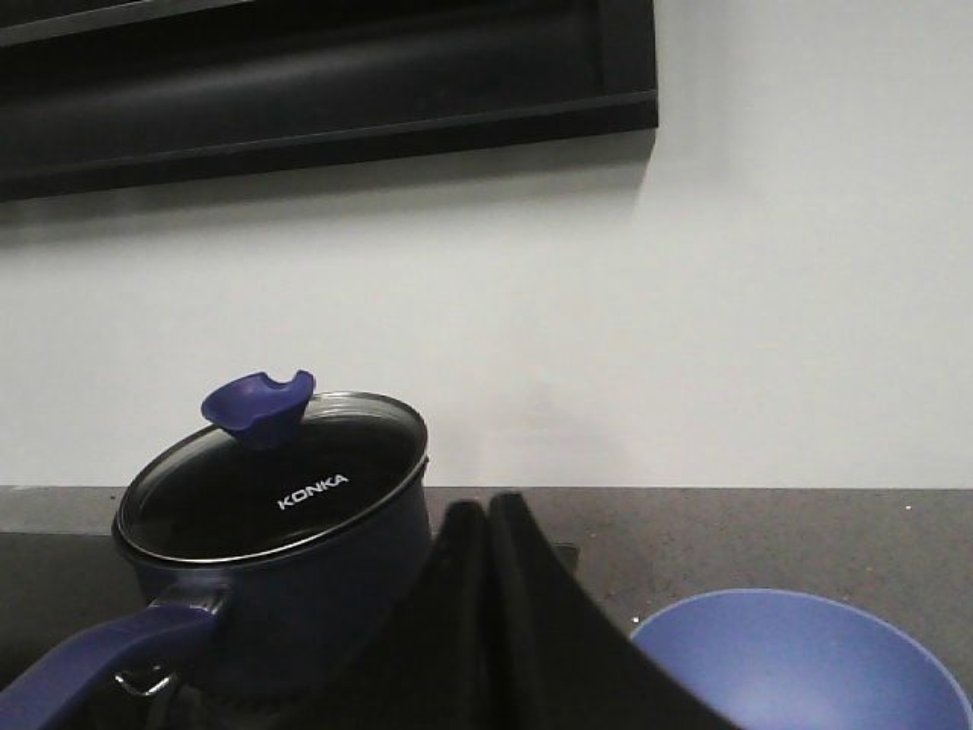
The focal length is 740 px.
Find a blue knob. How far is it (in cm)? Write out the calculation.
Position in the image: (260, 405)
Endpoints: (201, 413), (304, 409)
Span in pixels = sqrt((304 - 201)^2 + (413 - 409)^2) = 103 px
Actual span ≈ 5.7 cm
Depth = focal length * actual span / span in pixels = 740 * 5.7 / 103 = 41.0 cm
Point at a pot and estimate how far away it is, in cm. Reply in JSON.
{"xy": [289, 584], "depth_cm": 35.6}
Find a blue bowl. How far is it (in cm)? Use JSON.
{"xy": [808, 663], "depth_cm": 38.7}
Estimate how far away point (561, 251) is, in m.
0.614
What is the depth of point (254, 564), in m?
0.347
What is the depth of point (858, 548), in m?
0.544
